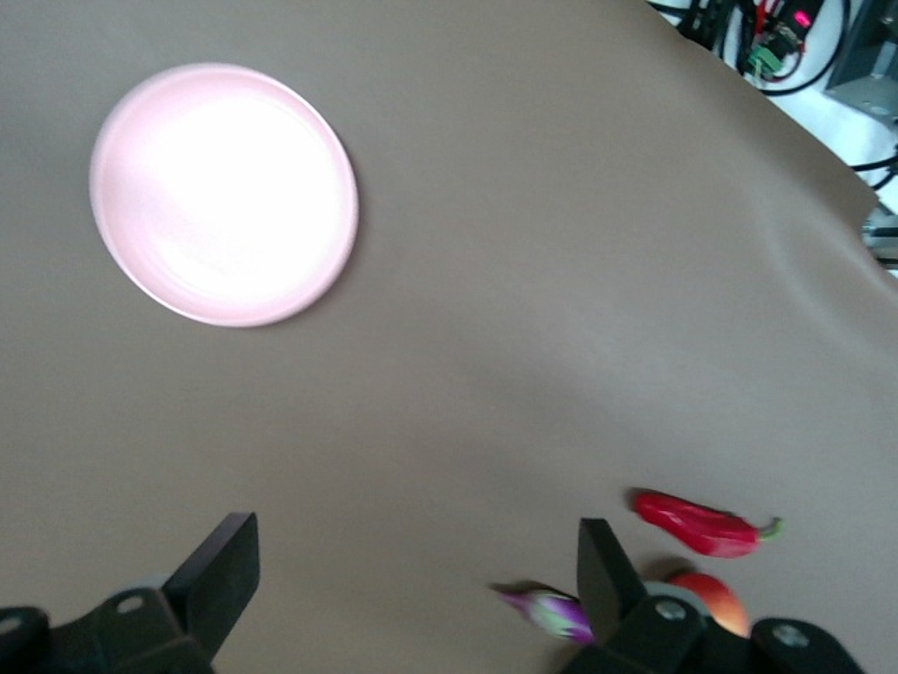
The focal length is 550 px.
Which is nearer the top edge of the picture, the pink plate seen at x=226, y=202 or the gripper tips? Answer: the pink plate seen at x=226, y=202
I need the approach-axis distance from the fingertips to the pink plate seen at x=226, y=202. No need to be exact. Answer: 29 cm
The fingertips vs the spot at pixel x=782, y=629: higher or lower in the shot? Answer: higher
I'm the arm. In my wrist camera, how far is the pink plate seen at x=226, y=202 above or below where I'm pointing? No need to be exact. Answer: up: 15 cm
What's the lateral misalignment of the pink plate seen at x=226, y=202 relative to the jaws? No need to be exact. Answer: left: 18 cm
